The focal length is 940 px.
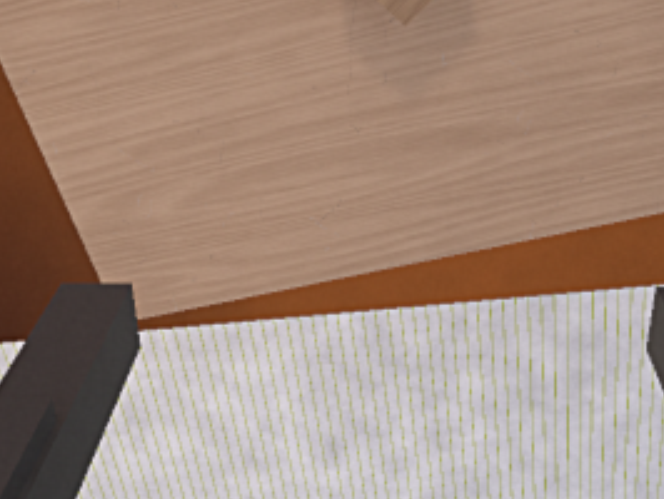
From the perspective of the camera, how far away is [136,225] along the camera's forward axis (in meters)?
0.407

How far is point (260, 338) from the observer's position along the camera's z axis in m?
1.234

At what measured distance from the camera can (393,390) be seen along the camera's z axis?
127.0 cm

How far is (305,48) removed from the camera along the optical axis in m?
0.364

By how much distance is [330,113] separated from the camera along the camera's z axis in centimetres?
37.7

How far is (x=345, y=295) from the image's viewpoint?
422mm

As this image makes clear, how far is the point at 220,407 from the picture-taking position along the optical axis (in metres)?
1.296

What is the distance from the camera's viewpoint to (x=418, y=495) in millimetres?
1367

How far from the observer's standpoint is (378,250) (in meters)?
0.409
